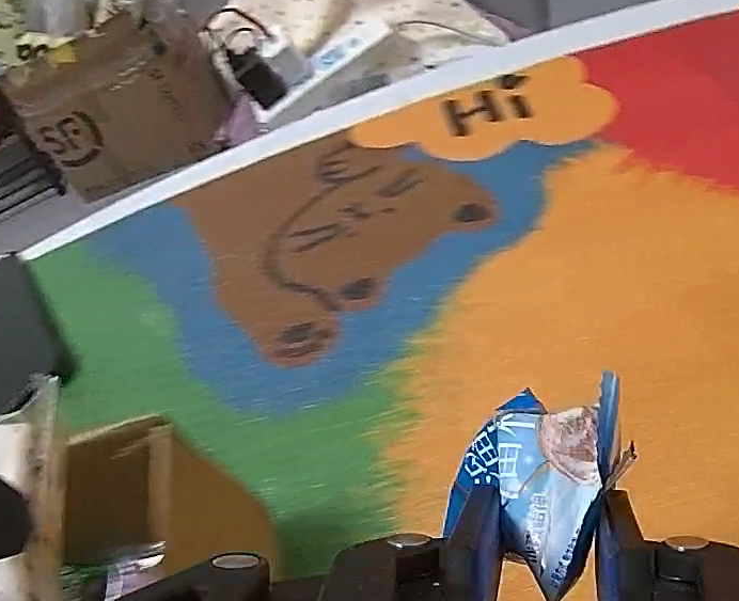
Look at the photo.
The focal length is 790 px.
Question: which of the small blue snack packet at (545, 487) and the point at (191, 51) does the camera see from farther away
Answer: The point at (191, 51)

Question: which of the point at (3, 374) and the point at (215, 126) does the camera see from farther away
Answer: The point at (215, 126)

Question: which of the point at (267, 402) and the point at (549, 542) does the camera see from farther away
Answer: The point at (267, 402)

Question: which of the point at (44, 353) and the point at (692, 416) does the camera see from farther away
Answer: The point at (44, 353)

